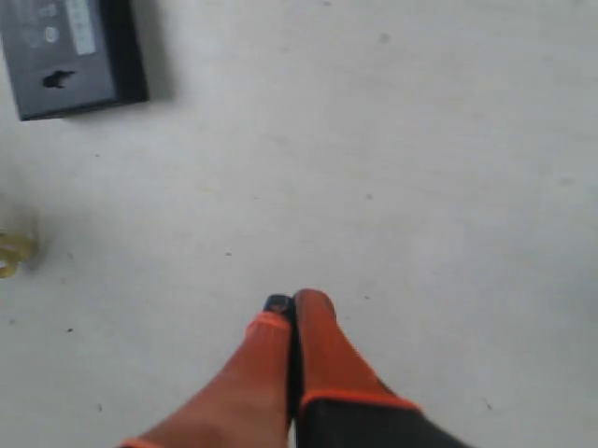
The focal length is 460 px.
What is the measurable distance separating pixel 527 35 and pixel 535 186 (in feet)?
0.193

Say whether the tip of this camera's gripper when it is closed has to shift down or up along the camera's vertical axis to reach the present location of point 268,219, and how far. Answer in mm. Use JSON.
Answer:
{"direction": "up", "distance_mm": 25}

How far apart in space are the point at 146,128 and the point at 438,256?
149mm

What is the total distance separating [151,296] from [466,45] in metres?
0.193

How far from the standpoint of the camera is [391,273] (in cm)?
21.3

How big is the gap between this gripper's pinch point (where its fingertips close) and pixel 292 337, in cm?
2.6

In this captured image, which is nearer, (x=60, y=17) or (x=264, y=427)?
(x=264, y=427)

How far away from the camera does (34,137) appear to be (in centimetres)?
23.8

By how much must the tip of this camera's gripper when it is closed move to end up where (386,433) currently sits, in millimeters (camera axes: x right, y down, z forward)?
(12, -1, -58)

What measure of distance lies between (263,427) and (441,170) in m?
0.155

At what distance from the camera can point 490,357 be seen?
212mm

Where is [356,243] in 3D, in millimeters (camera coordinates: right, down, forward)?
(27, 18, 213)

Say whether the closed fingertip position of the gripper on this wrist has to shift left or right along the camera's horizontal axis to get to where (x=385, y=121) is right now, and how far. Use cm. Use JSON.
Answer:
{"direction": "right", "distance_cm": 3.8}

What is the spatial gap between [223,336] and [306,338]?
16.2 centimetres

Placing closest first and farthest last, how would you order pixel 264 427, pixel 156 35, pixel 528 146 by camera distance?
pixel 264 427
pixel 528 146
pixel 156 35

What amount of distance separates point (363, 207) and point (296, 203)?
31 mm

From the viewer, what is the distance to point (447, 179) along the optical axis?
0.197 m

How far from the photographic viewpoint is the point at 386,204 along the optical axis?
20.5 centimetres

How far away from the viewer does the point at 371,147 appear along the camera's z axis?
7.90 inches

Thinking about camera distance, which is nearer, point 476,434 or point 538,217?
point 538,217

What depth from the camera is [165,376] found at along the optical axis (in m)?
0.257

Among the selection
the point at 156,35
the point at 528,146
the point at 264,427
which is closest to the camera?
the point at 264,427

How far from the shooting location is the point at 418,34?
0.185 m

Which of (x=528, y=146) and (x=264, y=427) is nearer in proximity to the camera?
(x=264, y=427)

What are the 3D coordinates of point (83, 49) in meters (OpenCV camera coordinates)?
(-0.089, -0.064, 0.192)

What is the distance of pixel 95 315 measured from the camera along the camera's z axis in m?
0.257

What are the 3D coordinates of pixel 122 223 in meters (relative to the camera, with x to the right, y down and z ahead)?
(-0.090, 0.010, 0.239)
